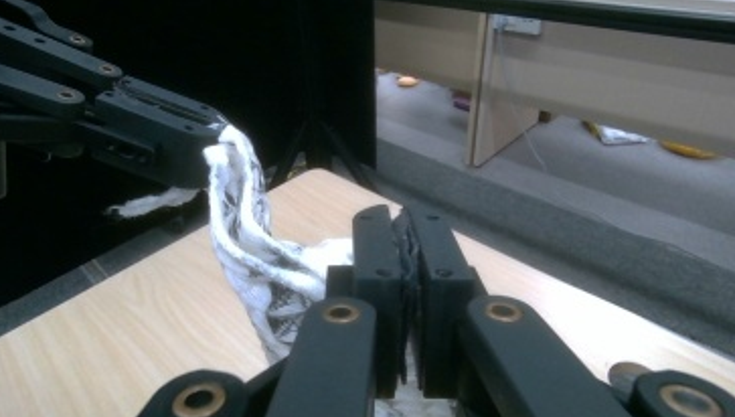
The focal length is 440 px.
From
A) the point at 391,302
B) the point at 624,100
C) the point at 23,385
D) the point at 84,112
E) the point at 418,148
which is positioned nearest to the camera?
the point at 391,302

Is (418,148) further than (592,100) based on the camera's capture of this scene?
Yes

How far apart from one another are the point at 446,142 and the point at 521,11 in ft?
3.231

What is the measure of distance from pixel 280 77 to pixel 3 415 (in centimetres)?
124.1

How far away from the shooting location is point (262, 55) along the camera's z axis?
4.558 feet

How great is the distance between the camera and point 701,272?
4.385 feet

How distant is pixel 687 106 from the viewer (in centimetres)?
127.3

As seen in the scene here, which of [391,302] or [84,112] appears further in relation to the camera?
[84,112]

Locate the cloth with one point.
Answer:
(252, 233)

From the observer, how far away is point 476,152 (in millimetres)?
1821

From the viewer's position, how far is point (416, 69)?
1.857 metres

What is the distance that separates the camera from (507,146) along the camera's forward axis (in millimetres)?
1970

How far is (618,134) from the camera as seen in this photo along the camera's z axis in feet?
6.366

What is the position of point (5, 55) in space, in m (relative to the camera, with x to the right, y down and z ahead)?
(-0.125, -0.053, 0.147)

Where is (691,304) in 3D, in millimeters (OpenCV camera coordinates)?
(903, 269, 1247)

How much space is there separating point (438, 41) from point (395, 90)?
86.1 cm

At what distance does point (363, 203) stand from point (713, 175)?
67.72 inches

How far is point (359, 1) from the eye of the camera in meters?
1.314
